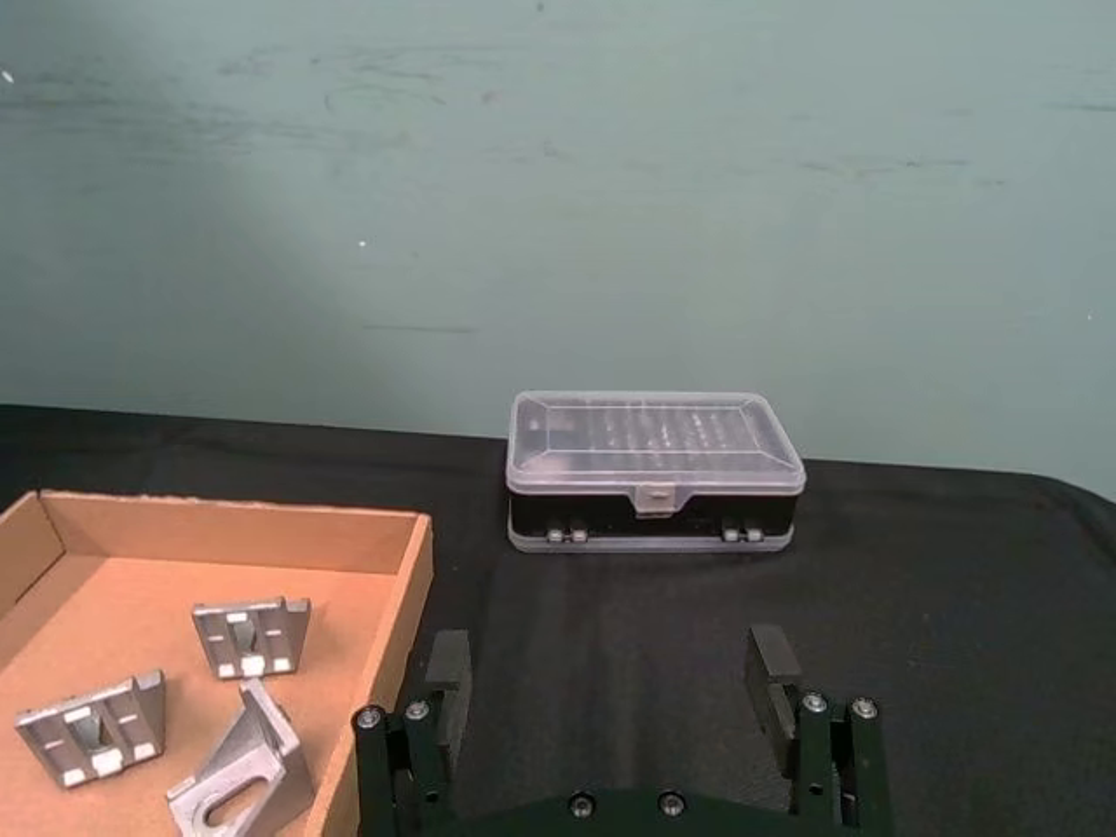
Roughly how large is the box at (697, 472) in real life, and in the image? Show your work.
Real size ~ 15.5 cm
Edges: (506, 472), (804, 472)
Size in pixels = 804 - 506 = 298 px
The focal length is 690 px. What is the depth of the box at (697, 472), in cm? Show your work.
Distance = focal length * real size / size in pixels = 690 * 15.5 / 298 = 35.9 cm
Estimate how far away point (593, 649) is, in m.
0.319
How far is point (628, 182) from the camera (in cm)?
62.7
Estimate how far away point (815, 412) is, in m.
0.733
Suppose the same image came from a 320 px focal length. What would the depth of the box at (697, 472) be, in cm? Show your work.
Distance = focal length * real size / size in pixels = 320 * 15.5 / 298 = 16.6 cm
